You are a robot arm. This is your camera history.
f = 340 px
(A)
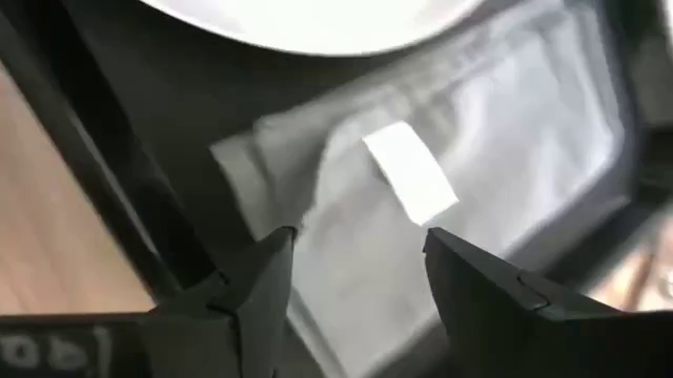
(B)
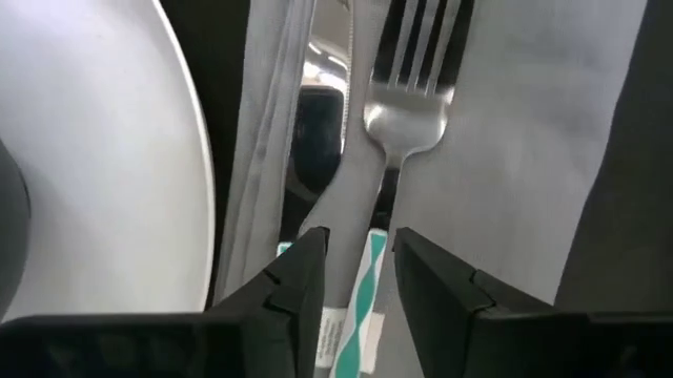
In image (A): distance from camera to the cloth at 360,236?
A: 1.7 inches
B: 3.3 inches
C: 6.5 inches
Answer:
C: 6.5 inches
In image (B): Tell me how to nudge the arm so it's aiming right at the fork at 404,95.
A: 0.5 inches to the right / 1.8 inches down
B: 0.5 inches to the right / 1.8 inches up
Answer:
B: 0.5 inches to the right / 1.8 inches up
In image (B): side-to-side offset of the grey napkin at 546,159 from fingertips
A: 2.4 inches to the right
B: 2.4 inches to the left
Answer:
A: 2.4 inches to the right
